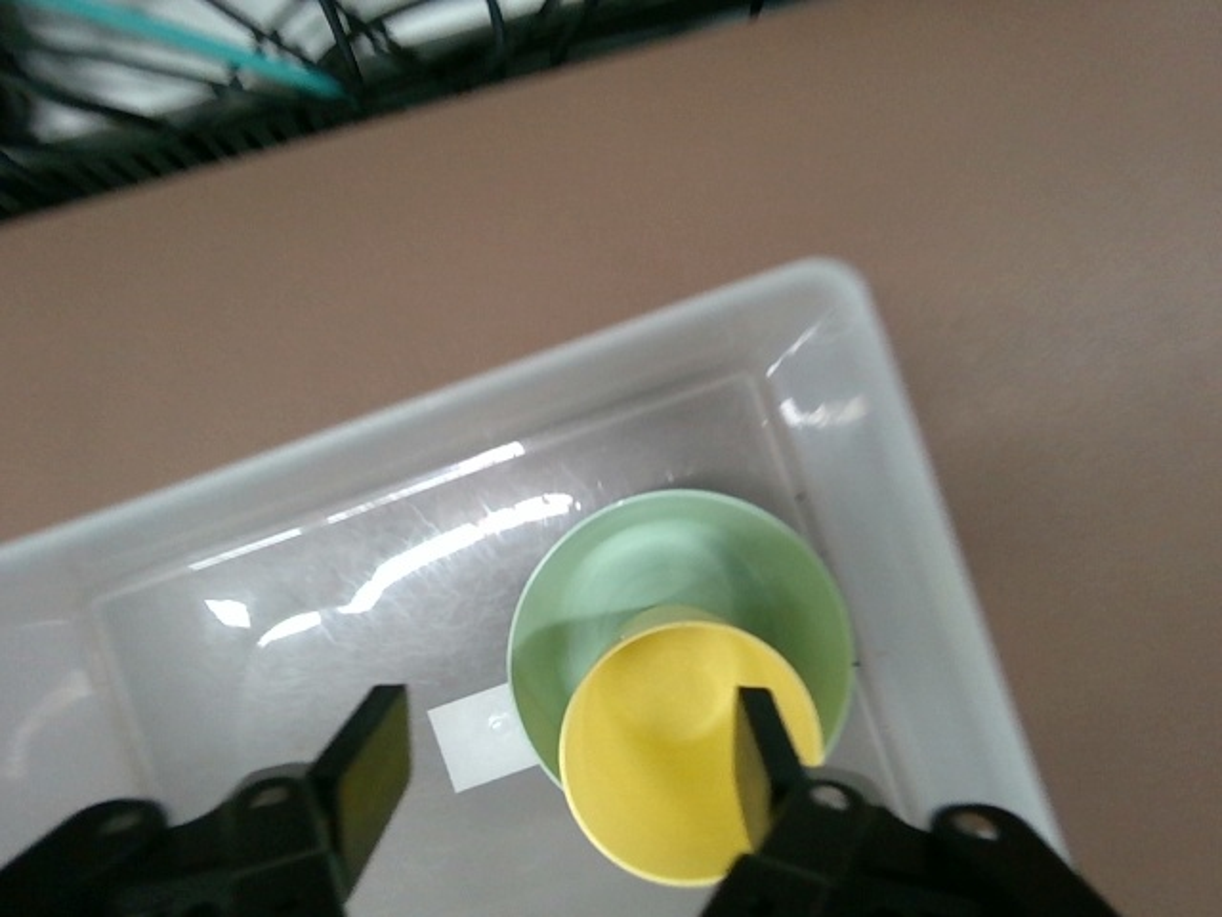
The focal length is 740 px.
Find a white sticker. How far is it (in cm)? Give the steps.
Pixel: (478, 744)
Opposite edges: (467, 696), (497, 778)
Size in the image = √((497 − 467)² + (778 − 696)²) = 87 px
Physical size ≈ 3.6 cm
Depth = focal length × physical size / size in the image = 740 × 3.6 / 87 = 30.6 cm
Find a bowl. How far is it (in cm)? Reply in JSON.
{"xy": [669, 564], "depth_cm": 29.9}
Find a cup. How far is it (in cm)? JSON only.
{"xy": [669, 774], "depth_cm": 25.2}
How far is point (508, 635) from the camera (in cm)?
28.0
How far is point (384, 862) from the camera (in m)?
0.298
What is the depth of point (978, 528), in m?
0.301
